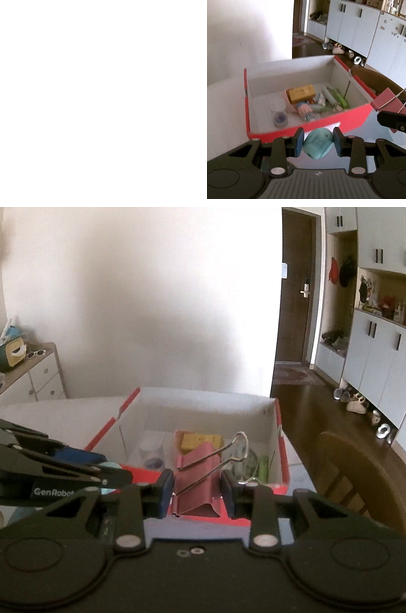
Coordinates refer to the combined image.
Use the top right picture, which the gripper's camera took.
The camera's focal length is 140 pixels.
- estimated depth of the yellow carton located at (301, 92) (inches): 14
- length of the yellow carton located at (301, 92) (inches): 3
